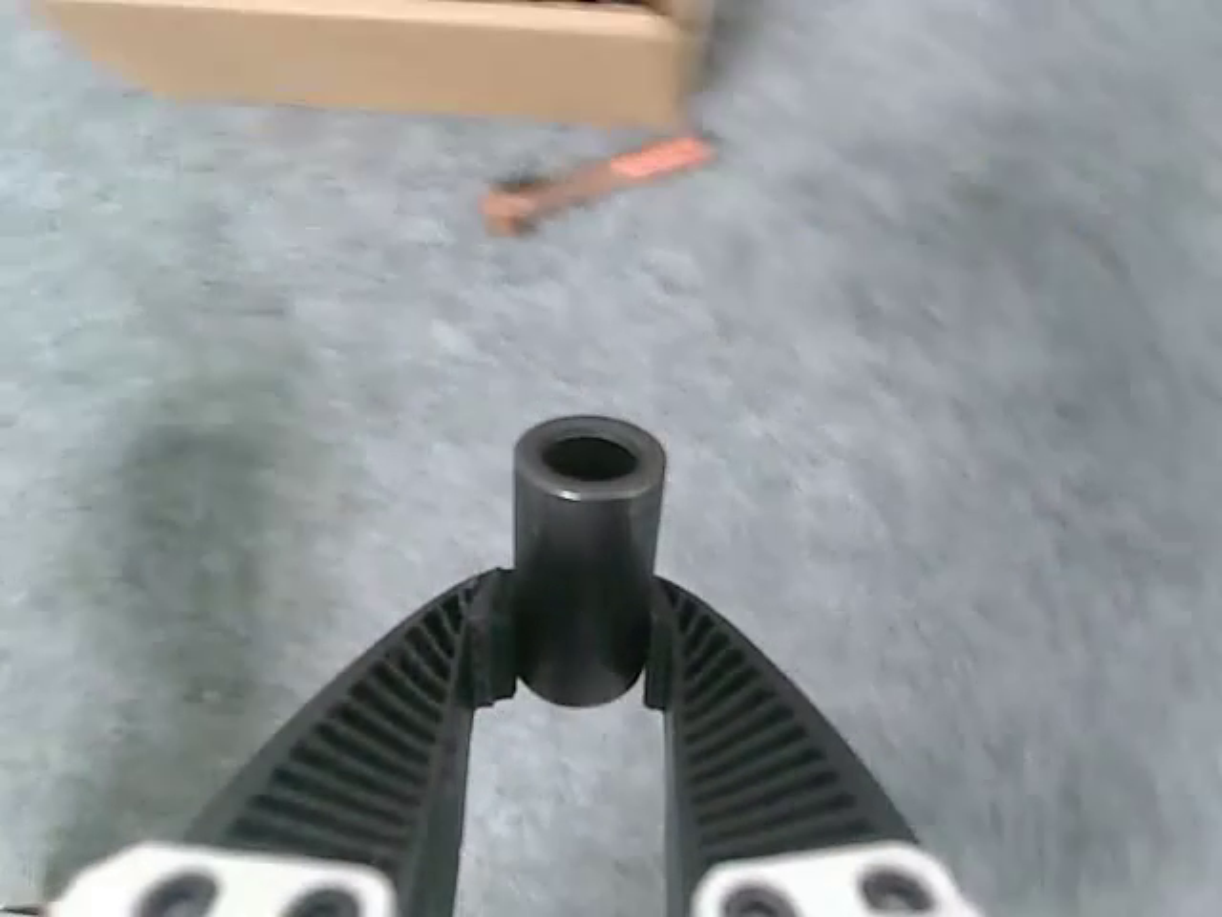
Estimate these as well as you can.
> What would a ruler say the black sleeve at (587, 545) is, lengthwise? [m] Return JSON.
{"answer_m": 0.041}
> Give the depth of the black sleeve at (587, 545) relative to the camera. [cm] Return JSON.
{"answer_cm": 10.9}
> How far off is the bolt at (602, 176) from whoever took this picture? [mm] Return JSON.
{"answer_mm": 276}
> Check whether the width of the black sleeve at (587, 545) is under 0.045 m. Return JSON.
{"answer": true}
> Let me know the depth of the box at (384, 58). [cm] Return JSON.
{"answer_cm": 24.9}
